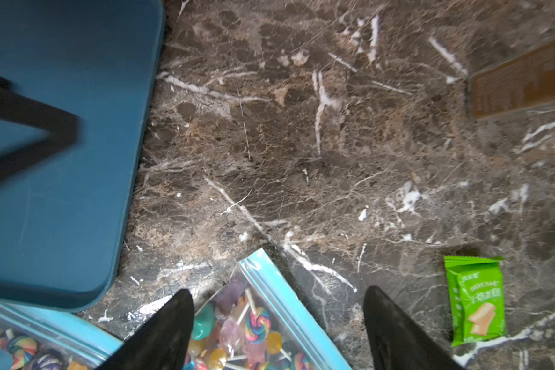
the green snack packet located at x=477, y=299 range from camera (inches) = 7.5
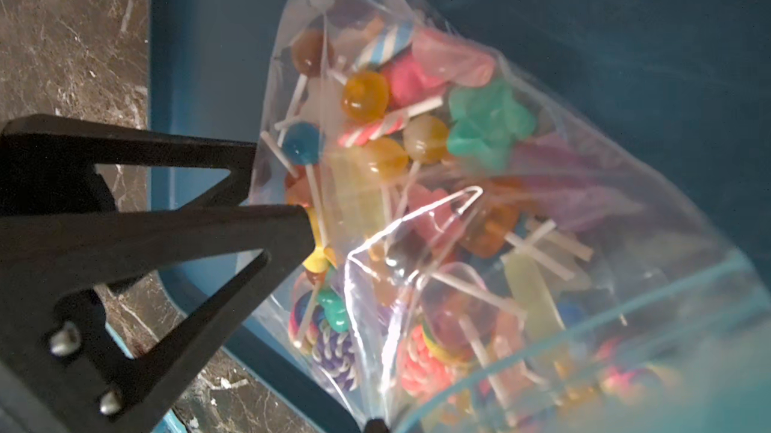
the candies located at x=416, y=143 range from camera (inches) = 4.2
